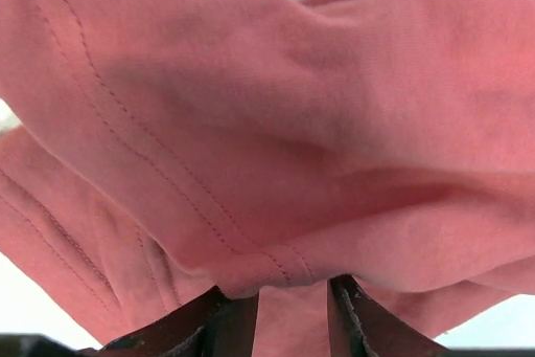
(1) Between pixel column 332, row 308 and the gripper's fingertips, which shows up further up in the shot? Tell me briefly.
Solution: In the shot, the gripper's fingertips appear further up.
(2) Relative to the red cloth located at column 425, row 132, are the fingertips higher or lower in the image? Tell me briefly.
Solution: In the image, the fingertips appear lower than the red cloth located at column 425, row 132.
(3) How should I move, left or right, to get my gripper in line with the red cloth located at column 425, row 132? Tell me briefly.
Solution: Right, judging by the image.
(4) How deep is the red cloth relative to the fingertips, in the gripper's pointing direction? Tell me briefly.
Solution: 0.008 m along the approach axis.
